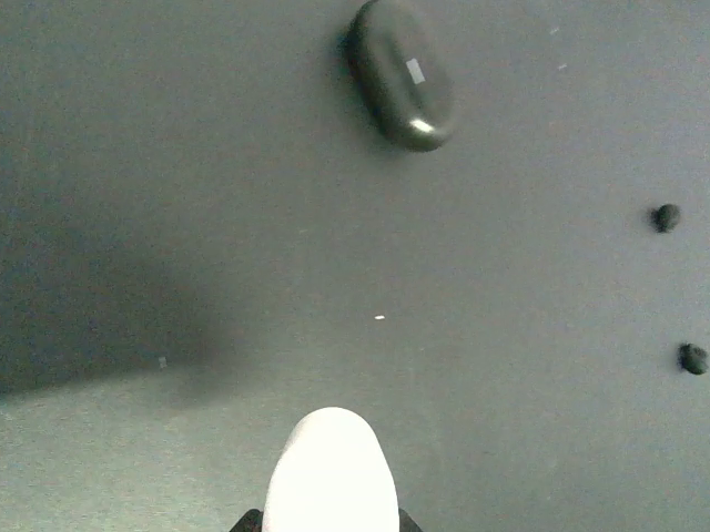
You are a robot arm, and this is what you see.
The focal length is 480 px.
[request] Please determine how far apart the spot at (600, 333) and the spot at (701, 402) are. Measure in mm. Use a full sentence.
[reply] The actual distance between the spot at (600, 333) and the spot at (701, 402) is close to 190 millimetres.
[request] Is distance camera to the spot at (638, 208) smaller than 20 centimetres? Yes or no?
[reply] no
